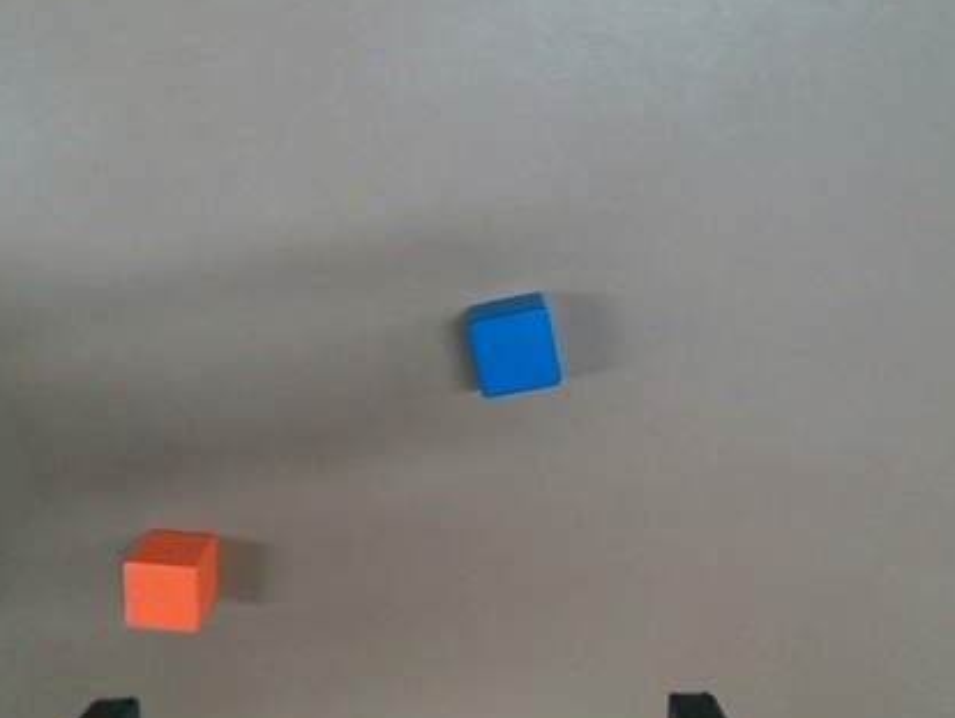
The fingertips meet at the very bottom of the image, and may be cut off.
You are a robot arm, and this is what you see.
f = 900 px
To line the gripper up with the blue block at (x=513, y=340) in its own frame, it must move 4.2 centimeters up.
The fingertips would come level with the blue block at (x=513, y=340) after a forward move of 38.2 centimeters.
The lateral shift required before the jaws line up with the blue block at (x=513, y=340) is 4.4 centimeters right.
